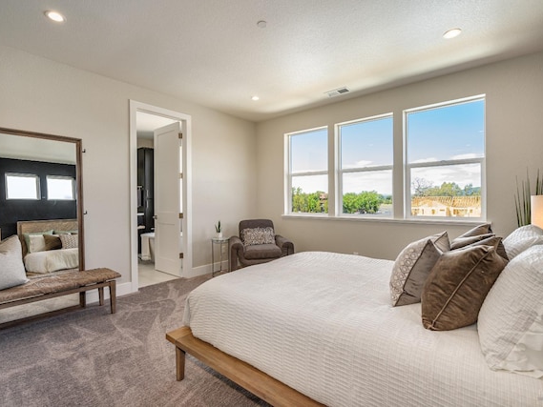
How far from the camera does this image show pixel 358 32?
260 cm

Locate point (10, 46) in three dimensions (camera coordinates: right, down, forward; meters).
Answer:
(-2.58, -1.55, 2.75)

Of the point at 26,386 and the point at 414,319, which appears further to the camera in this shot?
the point at 26,386

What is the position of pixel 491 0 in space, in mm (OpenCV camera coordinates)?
(1672, -1544, 2193)

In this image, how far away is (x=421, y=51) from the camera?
295 centimetres

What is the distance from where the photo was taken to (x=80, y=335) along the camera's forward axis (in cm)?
248

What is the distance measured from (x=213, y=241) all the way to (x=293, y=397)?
135 inches

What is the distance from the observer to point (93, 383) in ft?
5.98

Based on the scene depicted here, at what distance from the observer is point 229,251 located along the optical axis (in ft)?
13.6

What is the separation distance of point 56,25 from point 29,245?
2.13m

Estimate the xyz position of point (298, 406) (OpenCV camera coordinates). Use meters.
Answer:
(0.11, 0.87, 1.23)

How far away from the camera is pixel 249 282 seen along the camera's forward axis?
1884 millimetres

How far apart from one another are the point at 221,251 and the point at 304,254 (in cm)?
246

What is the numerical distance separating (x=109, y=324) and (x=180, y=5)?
289cm

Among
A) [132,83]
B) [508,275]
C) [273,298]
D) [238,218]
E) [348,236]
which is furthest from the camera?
[238,218]

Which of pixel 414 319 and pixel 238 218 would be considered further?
pixel 238 218

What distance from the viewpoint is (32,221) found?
2.93 meters

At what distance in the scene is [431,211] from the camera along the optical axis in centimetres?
377

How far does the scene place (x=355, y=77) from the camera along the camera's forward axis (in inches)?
141

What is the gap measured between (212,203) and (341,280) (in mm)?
3226

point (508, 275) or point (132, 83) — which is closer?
point (508, 275)

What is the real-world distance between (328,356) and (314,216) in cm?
360

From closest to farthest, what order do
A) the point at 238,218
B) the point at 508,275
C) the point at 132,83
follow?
the point at 508,275
the point at 132,83
the point at 238,218
